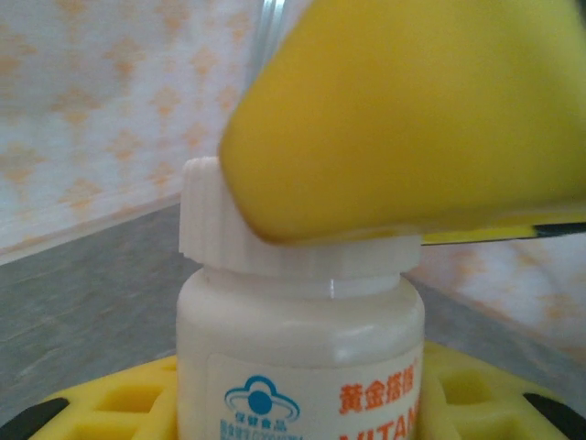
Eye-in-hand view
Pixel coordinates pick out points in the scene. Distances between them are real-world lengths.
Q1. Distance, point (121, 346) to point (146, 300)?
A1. They're about 6.8 centimetres apart.

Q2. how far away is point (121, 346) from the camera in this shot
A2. Roughly 35.5 centimetres.

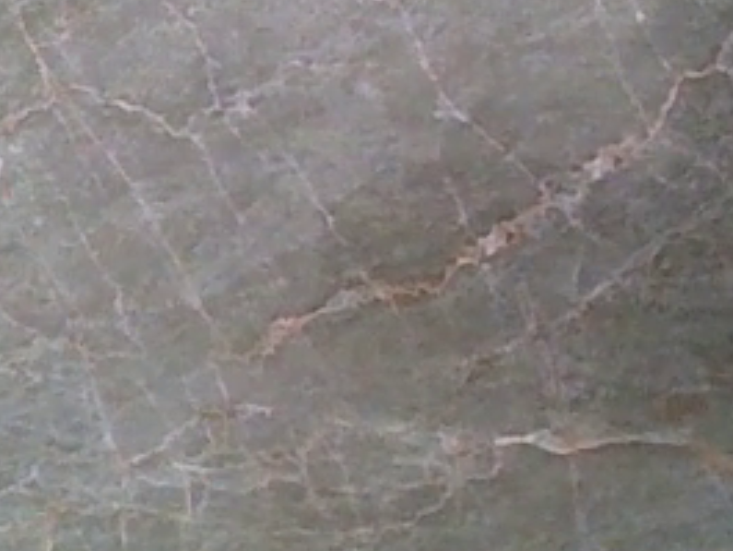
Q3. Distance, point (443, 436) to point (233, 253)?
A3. They're about 3.6 centimetres apart.

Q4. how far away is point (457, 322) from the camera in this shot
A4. Roughly 13.7 centimetres.

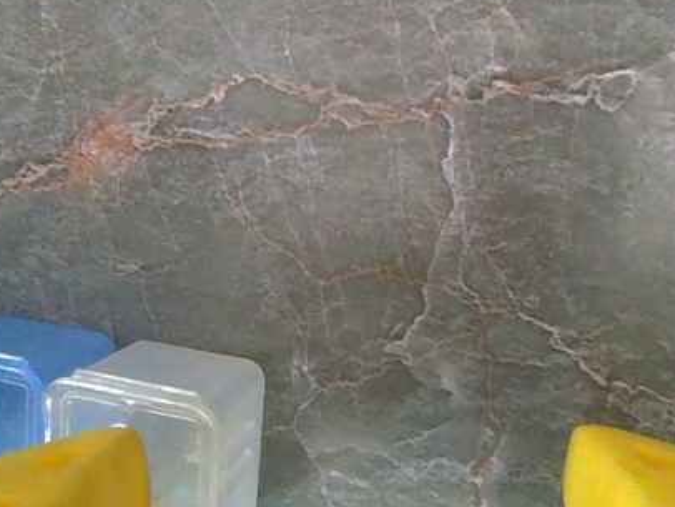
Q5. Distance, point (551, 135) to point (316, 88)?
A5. They're about 3.7 centimetres apart.

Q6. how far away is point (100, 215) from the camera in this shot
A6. Roughly 11.7 centimetres.

